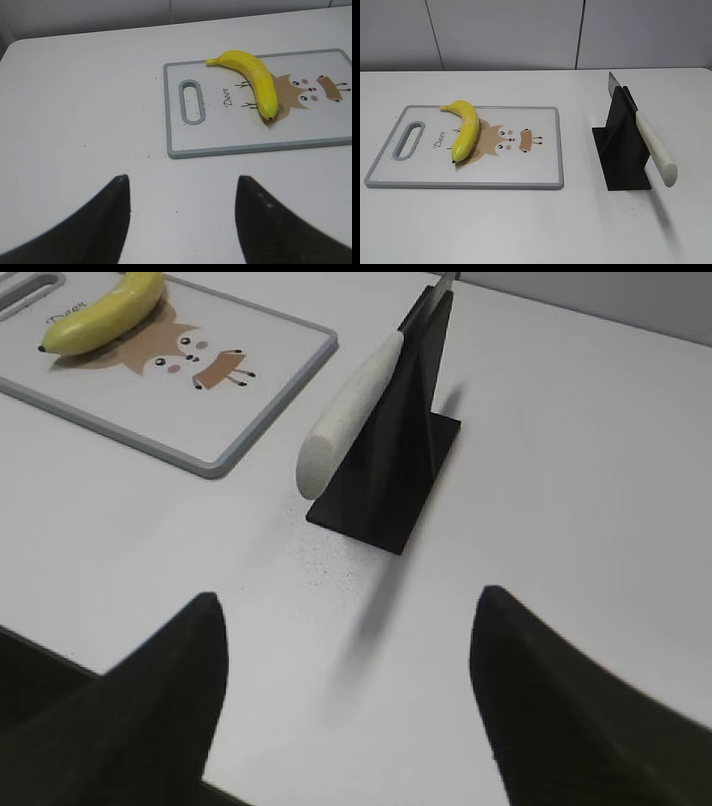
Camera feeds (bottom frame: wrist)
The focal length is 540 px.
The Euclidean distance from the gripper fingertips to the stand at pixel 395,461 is 29.5 cm.
